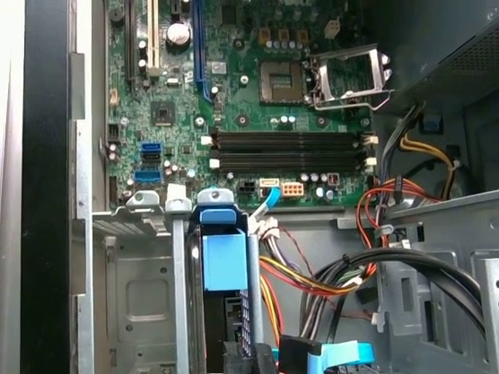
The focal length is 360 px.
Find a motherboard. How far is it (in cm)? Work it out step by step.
Position in the image: (215, 105)
Endpoints: (109, 104), (364, 104)
Apparent span = 364 - 109 = 255 px
Real span ≈ 22.7 cm
Distance from the camera = focal length · real span / apparent span = 360 · 22.7 / 255 = 32.0 cm
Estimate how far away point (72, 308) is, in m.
0.145
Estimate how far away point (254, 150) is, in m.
0.316
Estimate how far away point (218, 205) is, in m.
0.169
